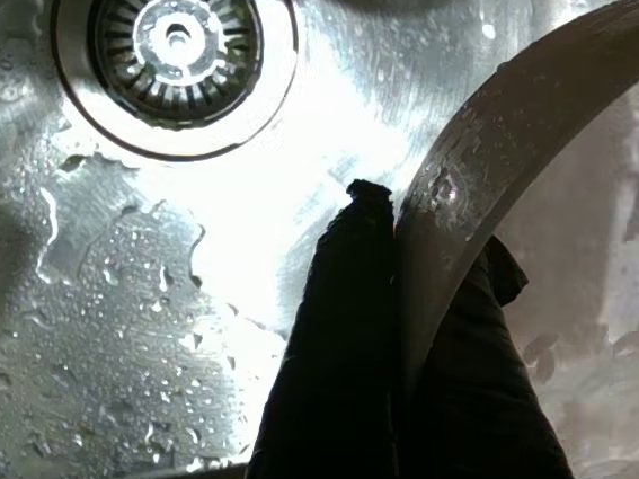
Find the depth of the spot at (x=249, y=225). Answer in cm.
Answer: 40.9 cm.
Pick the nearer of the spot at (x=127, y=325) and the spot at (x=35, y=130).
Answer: The spot at (x=35, y=130).
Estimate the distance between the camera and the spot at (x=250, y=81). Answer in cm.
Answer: 37.3 cm.
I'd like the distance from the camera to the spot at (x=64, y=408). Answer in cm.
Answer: 44.5 cm.
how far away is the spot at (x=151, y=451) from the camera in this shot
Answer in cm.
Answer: 46.5 cm.
